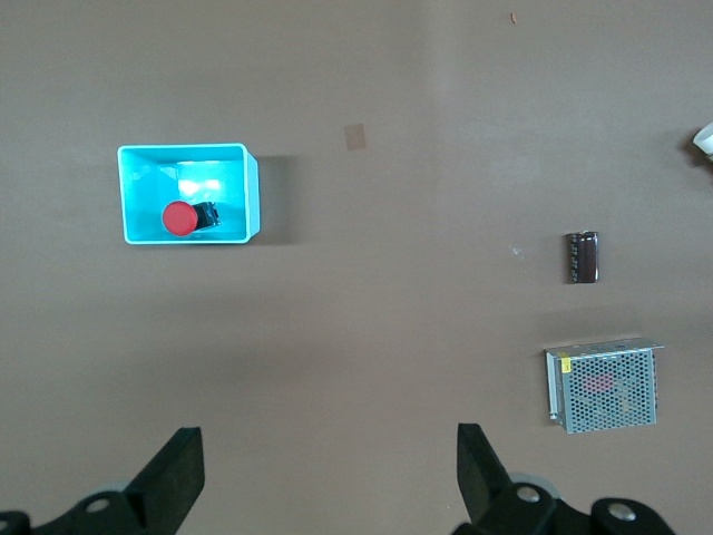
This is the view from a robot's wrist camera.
Does this frame include the bin?
yes
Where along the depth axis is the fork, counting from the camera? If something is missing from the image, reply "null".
null
Give me the range from the camera to the button. If something is missing from the image, reply "null".
Looks like 46.9 centimetres.
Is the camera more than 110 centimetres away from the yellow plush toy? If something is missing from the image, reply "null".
null
